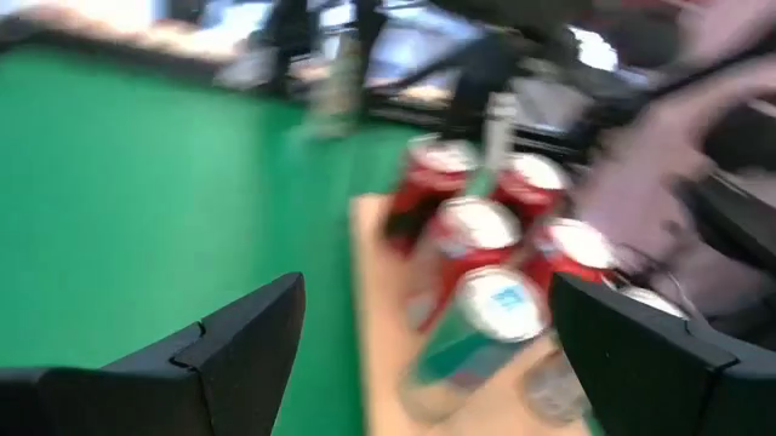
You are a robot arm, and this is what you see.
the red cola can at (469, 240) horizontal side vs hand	right
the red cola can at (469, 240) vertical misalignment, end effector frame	5.7 cm down
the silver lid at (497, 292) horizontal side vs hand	right
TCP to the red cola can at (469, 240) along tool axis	17.3 cm
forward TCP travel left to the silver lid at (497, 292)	12.0 cm
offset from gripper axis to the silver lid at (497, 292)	5.6 cm right; 7.0 cm down
